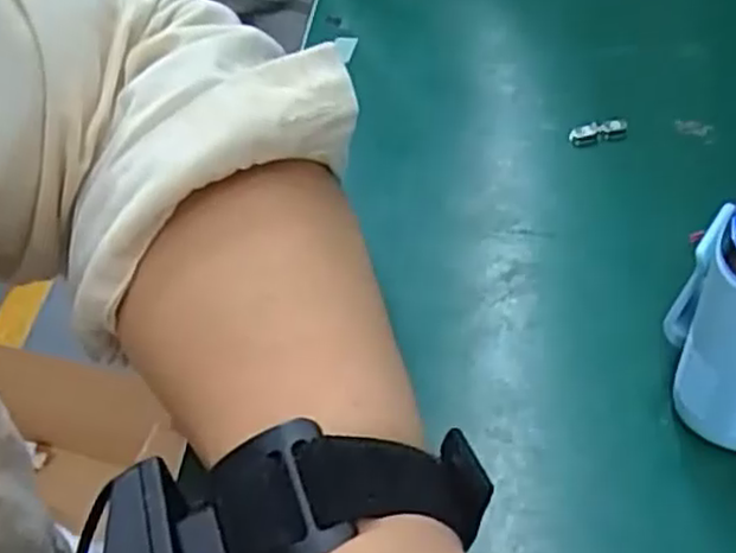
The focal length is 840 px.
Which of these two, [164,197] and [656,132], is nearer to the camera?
[164,197]

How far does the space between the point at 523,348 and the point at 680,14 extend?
0.23m

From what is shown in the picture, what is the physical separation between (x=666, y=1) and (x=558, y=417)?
0.889ft

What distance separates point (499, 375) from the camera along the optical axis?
0.28 m

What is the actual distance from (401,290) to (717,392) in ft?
0.42

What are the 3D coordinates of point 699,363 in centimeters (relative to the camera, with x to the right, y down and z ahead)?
(9.7, 2.5, 23.5)

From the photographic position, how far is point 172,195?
0.25m

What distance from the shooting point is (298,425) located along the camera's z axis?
0.662ft

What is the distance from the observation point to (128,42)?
0.944 feet

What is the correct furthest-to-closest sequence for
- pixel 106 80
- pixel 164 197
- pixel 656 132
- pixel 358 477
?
pixel 656 132 > pixel 106 80 > pixel 164 197 > pixel 358 477

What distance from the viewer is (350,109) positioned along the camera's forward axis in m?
0.26

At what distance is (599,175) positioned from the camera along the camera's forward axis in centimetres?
34.1

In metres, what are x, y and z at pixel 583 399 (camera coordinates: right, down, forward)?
(0.072, 0.041, 0.272)

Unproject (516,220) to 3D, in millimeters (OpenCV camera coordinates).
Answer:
(59, -22, 327)

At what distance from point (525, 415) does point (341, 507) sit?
99 mm

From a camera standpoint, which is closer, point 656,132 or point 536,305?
point 536,305

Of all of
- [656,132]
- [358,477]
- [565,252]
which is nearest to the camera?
[358,477]

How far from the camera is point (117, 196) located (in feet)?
0.85

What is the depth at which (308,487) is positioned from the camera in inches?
7.54

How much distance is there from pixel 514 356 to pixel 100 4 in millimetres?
181

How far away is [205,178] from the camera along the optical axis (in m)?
0.25

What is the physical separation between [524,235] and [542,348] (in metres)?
0.05
